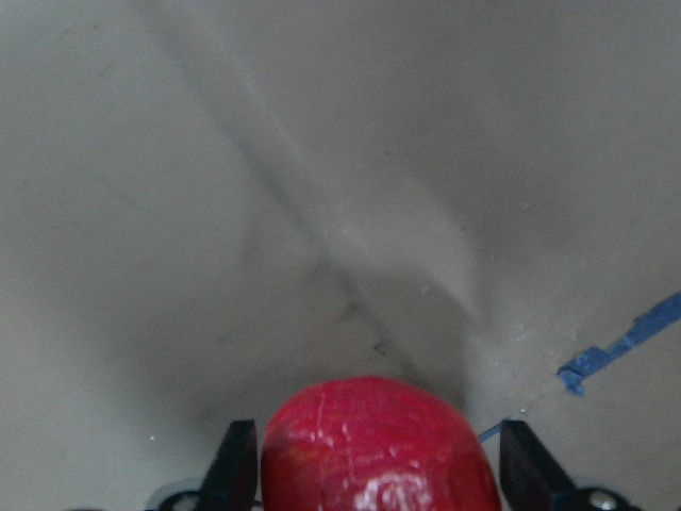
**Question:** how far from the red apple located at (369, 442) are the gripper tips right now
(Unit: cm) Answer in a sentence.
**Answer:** Measured at the fingertips, my distance to the red apple located at (369, 442) is 1.2 cm.

